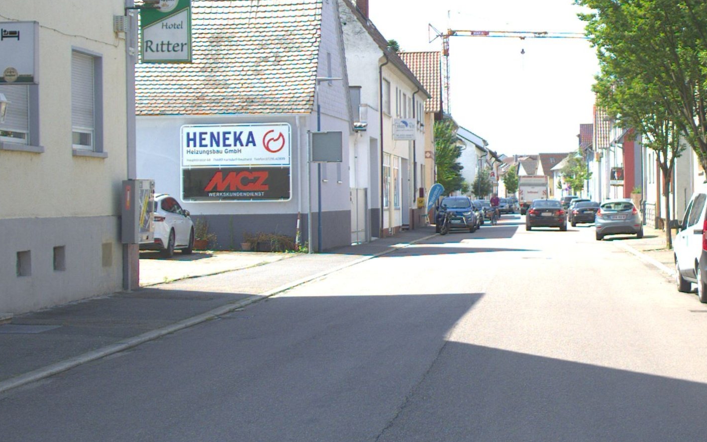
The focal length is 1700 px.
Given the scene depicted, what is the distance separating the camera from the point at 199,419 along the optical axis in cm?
1214

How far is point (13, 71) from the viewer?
21354mm

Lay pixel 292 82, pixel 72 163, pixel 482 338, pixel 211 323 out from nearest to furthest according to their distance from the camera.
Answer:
pixel 482 338
pixel 211 323
pixel 72 163
pixel 292 82

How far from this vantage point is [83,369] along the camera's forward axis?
1638 centimetres

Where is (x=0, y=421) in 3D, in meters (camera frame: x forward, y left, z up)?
(12.50, 2.58, -1.45)

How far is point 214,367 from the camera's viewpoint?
16.1m

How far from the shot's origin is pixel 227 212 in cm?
4761

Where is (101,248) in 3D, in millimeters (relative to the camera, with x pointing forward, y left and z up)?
(25784, 3799, -409)

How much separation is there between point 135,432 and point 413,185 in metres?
63.3

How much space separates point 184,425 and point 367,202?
4464 cm

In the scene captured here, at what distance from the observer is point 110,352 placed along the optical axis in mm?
17604

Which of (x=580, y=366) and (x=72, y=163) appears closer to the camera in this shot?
(x=580, y=366)

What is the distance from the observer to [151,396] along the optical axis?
13.7m

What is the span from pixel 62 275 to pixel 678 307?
28.2 feet

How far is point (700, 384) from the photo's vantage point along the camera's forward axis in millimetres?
14120

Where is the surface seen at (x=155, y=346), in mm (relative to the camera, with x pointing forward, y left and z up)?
(18954, 2194, -1385)

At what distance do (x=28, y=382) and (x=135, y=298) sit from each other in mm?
10907

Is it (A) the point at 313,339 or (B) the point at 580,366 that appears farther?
(A) the point at 313,339

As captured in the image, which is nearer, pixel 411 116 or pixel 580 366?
pixel 580 366

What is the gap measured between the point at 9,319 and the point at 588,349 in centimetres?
736

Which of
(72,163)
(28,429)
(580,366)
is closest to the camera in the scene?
(28,429)

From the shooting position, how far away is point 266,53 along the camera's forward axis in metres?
48.7

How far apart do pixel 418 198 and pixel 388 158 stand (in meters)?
15.8
